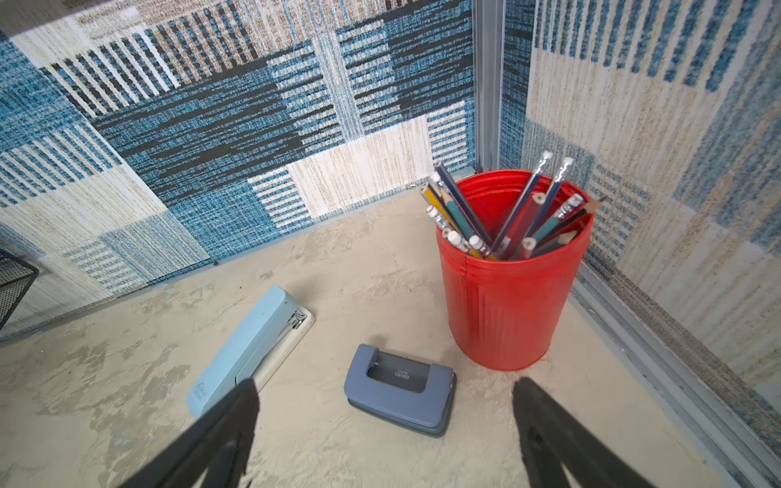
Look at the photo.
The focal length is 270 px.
<question>Could you estimate how far the grey-blue hole punch at (401, 388) is from the camera?
A. 15.5 centimeters
B. 27.6 centimeters</question>
<answer>B.</answer>
<question>What does the grey-blue hole punch at (401, 388) measure lengthwise?
A. 10.9 centimeters
B. 18.3 centimeters</question>
<answer>A.</answer>
